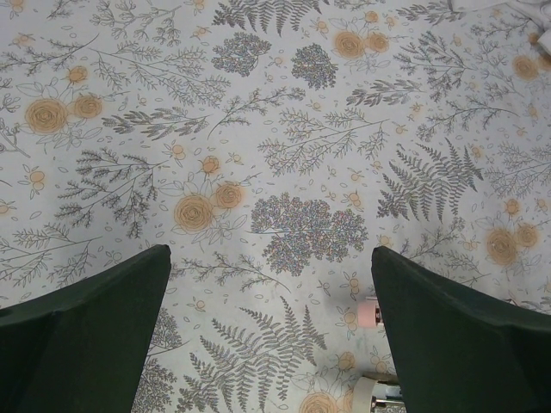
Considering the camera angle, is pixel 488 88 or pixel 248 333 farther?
pixel 488 88

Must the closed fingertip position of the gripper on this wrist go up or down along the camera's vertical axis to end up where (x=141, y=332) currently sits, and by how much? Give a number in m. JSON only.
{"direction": "down", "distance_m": 0.025}

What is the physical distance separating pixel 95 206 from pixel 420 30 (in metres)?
0.460

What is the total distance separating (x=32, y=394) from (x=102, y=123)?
1.112ft

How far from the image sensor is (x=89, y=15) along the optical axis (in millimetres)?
373

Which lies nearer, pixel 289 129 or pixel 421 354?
pixel 421 354

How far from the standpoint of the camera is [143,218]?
0.339m

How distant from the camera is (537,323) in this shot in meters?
0.066

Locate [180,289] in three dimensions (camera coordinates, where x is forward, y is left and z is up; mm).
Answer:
(331, 96, -78)

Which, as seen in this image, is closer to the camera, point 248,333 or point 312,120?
point 248,333

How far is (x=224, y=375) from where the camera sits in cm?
32.2

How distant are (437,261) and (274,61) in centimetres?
30.5

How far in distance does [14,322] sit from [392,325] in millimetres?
114

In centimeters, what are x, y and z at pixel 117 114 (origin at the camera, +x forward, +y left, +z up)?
(35.6, 17.1, 10.4)

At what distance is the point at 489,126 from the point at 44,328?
20.09 inches

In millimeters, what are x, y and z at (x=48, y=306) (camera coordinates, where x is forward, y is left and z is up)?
(81, 56, -23)

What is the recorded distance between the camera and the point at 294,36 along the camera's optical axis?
0.413m

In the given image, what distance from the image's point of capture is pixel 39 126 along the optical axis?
1.114 feet

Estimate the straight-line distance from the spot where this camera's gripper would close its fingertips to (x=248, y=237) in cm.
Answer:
20.6

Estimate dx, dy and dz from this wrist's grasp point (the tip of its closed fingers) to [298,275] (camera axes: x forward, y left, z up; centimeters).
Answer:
(20.4, -2.6, -5.0)

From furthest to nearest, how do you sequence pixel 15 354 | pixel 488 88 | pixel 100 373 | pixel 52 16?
1. pixel 488 88
2. pixel 52 16
3. pixel 100 373
4. pixel 15 354

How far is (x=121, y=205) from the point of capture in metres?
0.337

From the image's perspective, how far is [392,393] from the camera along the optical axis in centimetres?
32.8

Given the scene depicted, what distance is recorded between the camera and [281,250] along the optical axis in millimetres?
356

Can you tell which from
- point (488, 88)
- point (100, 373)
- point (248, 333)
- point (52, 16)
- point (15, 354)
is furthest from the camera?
point (488, 88)

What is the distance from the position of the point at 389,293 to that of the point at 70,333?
0.341 ft

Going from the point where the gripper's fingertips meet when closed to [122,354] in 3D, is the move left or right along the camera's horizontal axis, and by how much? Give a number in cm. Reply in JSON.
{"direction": "left", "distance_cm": 4.5}
